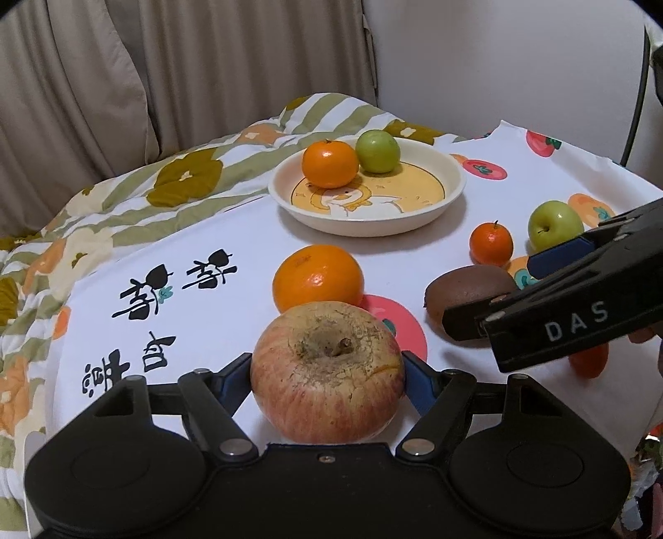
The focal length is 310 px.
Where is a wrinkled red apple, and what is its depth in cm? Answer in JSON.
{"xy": [327, 371], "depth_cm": 11.3}
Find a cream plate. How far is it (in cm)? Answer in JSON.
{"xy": [399, 201], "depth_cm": 29.6}
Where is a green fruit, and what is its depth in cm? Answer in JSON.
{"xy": [378, 150], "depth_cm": 31.5}
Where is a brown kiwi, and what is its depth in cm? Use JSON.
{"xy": [470, 283], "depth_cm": 17.4}
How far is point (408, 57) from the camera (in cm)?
98.5
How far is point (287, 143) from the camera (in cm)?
85.4
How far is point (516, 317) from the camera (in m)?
0.083
